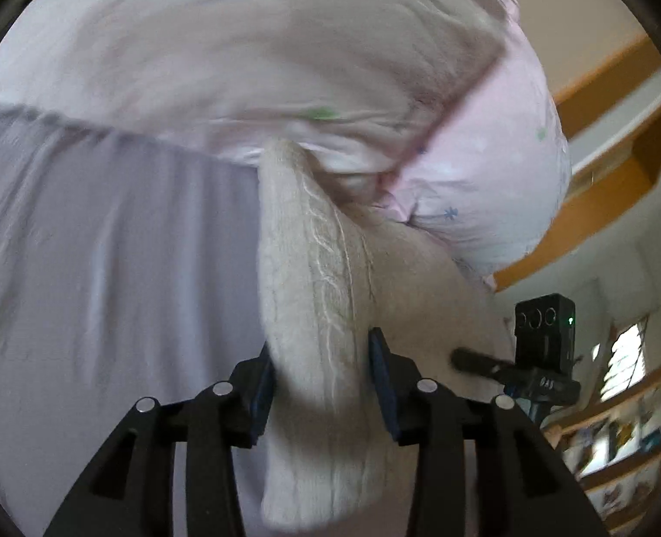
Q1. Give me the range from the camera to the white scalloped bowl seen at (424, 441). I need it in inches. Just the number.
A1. white scalloped bowl not found

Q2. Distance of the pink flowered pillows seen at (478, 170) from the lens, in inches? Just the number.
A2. 11.8

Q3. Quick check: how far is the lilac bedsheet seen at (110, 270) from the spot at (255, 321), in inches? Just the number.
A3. 3.6

